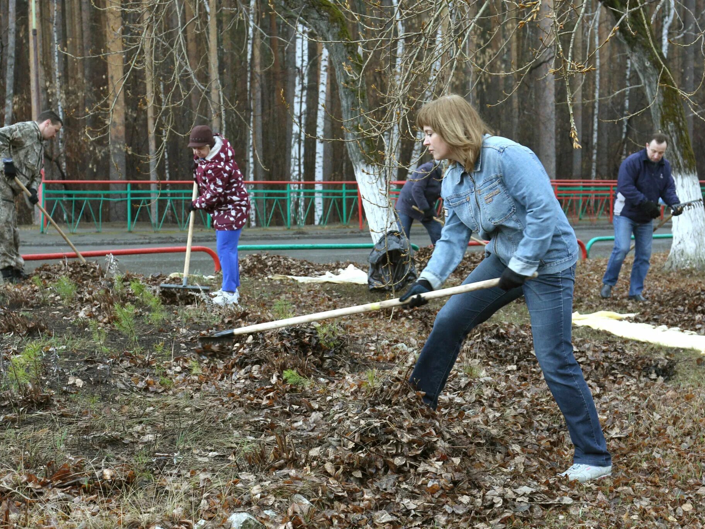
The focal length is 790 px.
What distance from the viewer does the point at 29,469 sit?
3.61 metres

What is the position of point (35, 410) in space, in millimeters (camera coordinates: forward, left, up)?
(4279, 1730, -798)

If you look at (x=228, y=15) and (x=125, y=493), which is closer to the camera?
(x=125, y=493)

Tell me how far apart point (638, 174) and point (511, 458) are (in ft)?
19.1

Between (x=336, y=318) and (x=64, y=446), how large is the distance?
3.50m

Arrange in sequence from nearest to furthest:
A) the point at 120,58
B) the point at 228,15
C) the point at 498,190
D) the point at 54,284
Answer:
the point at 498,190, the point at 54,284, the point at 120,58, the point at 228,15

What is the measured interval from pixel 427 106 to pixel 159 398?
2249 millimetres

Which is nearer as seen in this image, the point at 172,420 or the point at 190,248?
the point at 172,420

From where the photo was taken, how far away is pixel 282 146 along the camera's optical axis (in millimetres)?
26686

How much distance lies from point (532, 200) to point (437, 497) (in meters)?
1.46

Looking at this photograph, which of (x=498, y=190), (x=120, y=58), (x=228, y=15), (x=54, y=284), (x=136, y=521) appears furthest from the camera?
(x=228, y=15)

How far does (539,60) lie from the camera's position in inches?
940

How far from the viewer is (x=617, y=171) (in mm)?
31240

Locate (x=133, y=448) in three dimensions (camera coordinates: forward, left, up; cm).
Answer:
(393, 109, -92)

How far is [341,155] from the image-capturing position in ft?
87.4

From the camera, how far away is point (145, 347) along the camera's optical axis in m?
5.56

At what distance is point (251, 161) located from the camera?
2310 cm

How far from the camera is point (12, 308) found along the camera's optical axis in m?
6.64

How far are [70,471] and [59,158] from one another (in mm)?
20883

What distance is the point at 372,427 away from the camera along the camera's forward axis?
401 centimetres

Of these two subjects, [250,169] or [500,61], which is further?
[500,61]

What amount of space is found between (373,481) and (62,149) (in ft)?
67.7

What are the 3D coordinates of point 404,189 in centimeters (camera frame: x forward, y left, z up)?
(992, -65, 94)
